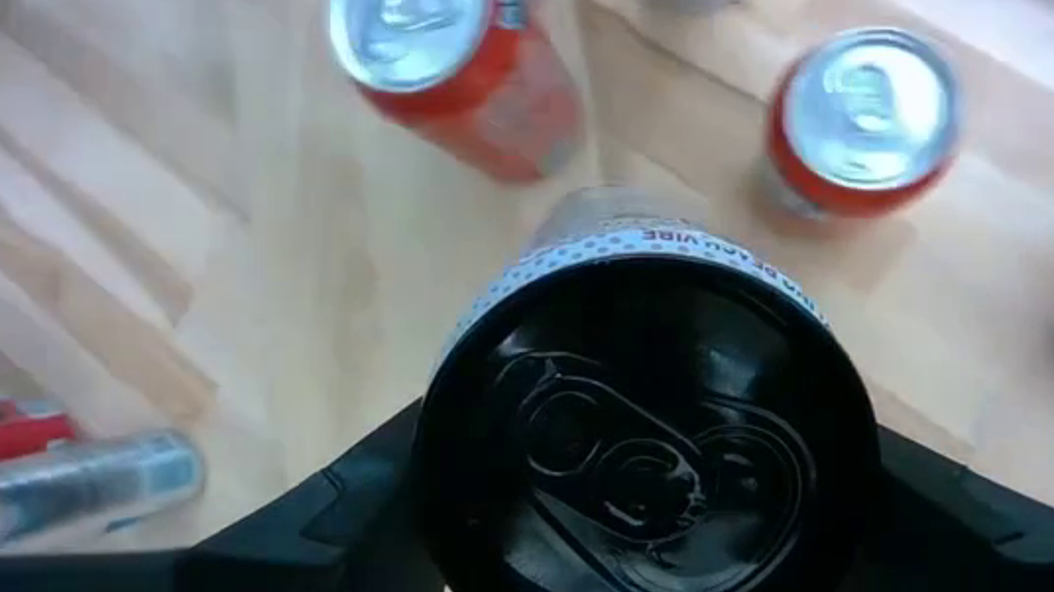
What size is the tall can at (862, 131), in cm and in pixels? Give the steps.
True span ~ 6.1 cm
Edges: (862, 30), (862, 217)
Span in pixels = 217 - 30 = 187 px
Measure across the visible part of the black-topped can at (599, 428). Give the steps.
True span ~ 5.7 cm
Edges: (448, 343), (847, 569)
Span in pixels = sqrt((847 - 448)**2 + (569 - 343)**2) = 459 px
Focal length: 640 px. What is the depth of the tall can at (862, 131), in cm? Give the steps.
Depth = focal length * true span / span in pixels = 640 * 6.1 / 187 = 20.9 cm
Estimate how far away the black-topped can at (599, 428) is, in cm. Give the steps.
Depth = focal length * true span / span in pixels = 640 * 5.7 / 459 = 7.9 cm
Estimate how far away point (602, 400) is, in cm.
7.7
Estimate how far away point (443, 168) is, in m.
0.325
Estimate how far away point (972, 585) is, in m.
0.062
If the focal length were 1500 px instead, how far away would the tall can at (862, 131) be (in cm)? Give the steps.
Depth = focal length * true span / span in pixels = 1500 * 6.1 / 187 = 48.9 cm
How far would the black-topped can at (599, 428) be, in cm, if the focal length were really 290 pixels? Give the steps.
Depth = focal length * true span / span in pixels = 290 * 5.7 / 459 = 3.6 cm
